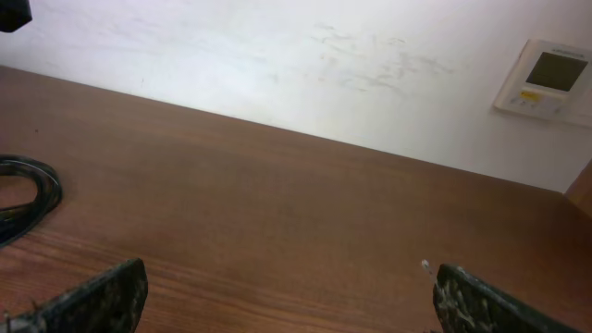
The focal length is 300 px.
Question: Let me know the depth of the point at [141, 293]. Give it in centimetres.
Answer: ~9.1 centimetres

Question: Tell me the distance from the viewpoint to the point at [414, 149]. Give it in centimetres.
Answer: ~62.8 centimetres

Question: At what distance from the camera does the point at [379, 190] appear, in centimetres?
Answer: ~49.2 centimetres

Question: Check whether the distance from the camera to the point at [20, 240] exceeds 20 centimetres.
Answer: yes

